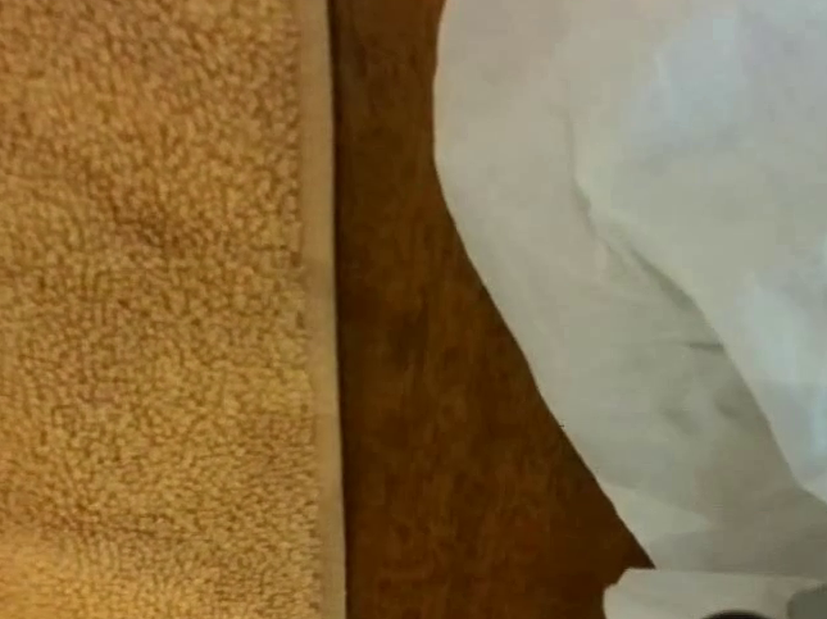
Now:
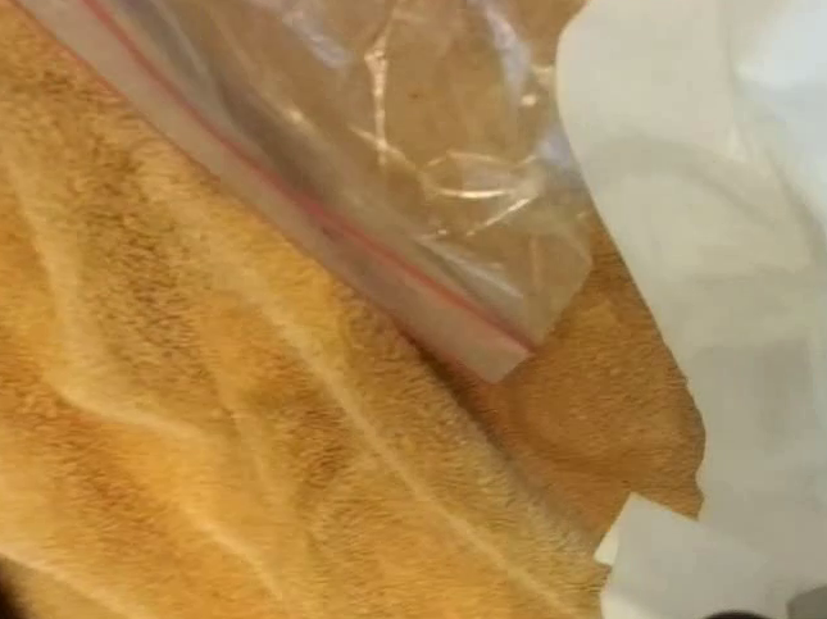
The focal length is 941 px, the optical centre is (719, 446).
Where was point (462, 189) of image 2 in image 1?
out of view
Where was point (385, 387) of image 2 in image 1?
out of view
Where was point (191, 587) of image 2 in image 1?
out of view
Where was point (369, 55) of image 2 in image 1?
out of view
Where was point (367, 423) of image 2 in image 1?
out of view
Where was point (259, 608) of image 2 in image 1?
out of view
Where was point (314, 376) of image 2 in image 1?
out of view
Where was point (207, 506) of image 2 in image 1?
out of view
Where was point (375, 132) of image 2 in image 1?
out of view
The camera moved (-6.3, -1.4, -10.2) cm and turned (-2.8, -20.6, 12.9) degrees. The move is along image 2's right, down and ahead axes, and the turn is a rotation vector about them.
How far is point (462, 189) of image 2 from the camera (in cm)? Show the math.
Match in image 1: out of view, so can't triangulate
Depth ~ 23.5 cm
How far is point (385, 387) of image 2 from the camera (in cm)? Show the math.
Match in image 1: out of view, so can't triangulate
Depth ~ 28.2 cm
